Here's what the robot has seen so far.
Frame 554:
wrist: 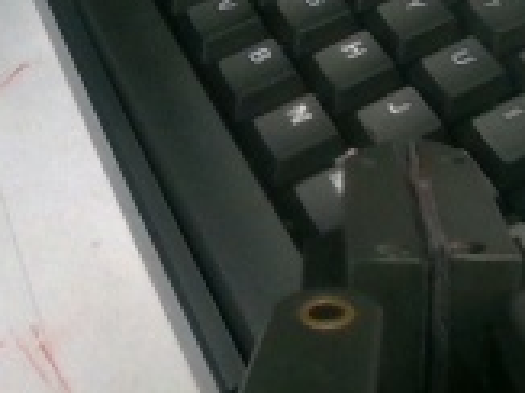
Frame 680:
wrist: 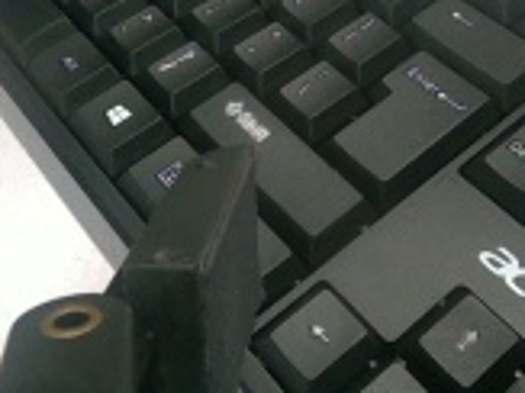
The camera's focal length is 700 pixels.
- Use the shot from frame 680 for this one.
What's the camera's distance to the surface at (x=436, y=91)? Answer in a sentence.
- It's 15.5 cm away.
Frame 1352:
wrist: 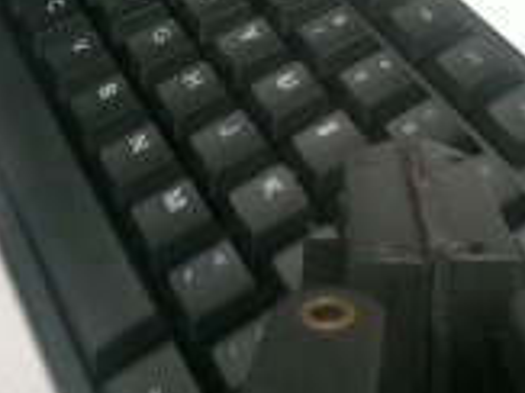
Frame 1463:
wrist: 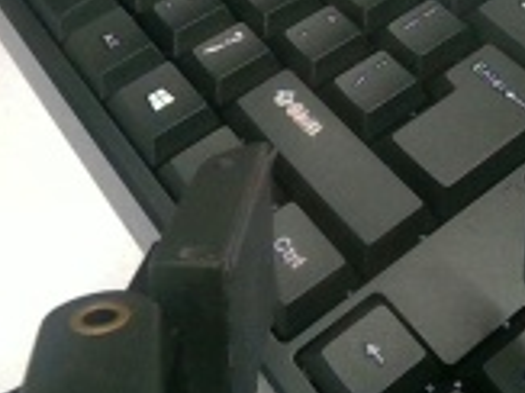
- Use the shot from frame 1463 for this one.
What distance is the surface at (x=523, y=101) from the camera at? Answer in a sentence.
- I'd say 13.8 cm.
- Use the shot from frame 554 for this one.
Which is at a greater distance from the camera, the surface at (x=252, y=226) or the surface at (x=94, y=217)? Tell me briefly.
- The surface at (x=94, y=217).
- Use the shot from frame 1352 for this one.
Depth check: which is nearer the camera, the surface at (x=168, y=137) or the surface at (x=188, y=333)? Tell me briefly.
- Looks like the surface at (x=188, y=333).
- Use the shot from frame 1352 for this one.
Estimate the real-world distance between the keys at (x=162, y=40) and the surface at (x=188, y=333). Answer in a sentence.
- I'd say 7.9 cm.
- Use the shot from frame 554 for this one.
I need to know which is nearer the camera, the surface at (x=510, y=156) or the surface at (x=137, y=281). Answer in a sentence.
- The surface at (x=510, y=156) is the nearer one.
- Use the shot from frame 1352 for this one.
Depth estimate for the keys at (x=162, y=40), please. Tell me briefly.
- 18.1 cm or so.
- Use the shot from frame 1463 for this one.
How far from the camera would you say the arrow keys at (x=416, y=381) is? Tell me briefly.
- Somewhere near 11.6 cm.
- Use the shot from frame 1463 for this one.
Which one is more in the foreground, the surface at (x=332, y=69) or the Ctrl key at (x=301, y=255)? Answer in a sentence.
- It's the Ctrl key at (x=301, y=255).
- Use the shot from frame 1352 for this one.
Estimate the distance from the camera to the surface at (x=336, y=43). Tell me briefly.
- About 17.1 cm.
